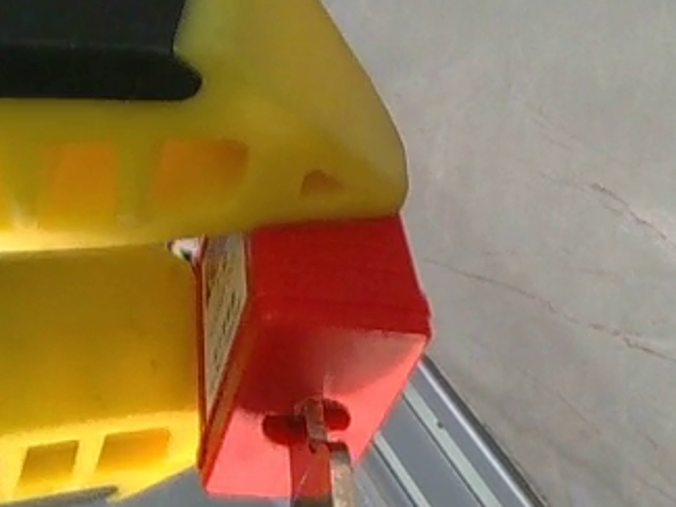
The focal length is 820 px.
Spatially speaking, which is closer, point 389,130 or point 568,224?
point 389,130

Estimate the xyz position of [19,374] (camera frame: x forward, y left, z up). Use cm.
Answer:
(11.2, 4.4, -1.7)

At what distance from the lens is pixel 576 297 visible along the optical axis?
0.812ft

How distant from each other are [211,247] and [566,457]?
0.174 meters

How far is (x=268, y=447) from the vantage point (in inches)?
3.94

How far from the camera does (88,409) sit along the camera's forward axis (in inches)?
4.39

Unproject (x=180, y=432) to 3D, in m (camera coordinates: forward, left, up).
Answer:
(0.119, 0.023, -0.026)

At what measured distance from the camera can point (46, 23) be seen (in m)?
0.068

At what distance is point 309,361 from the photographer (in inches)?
3.50

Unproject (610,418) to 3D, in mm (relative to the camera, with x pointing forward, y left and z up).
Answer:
(241, -80, -48)

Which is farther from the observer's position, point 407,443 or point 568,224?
point 407,443

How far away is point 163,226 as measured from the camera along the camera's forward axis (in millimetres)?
86

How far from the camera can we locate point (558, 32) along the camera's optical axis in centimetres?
24.8

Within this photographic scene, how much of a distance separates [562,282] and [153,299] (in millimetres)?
158

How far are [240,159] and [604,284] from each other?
178 millimetres

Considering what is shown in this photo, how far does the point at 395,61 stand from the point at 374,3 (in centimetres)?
2.7

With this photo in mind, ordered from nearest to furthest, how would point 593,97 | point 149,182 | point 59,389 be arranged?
point 149,182, point 59,389, point 593,97

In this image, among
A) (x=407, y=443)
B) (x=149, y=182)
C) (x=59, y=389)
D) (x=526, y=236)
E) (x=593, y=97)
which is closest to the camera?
(x=149, y=182)

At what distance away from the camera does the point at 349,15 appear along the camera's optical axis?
0.327m

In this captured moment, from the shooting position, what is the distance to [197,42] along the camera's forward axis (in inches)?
2.87

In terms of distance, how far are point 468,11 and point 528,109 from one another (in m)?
0.043

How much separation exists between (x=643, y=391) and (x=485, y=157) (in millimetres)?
90
